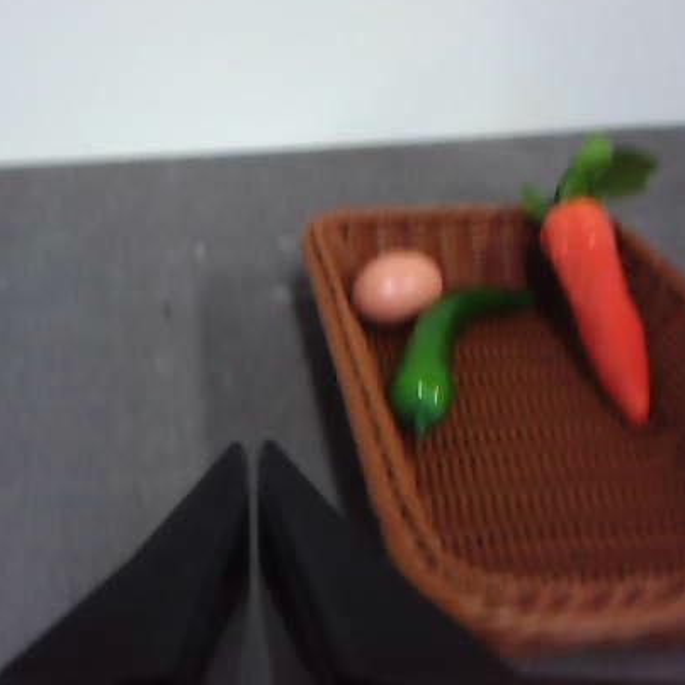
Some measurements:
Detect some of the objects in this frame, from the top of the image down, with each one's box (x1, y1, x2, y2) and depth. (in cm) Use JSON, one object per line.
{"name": "red carrot", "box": [522, 136, 656, 425], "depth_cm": 45.1}
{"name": "pink egg", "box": [352, 250, 442, 325], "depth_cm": 45.3}
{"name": "green chili pepper", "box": [389, 286, 532, 435], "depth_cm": 37.2}

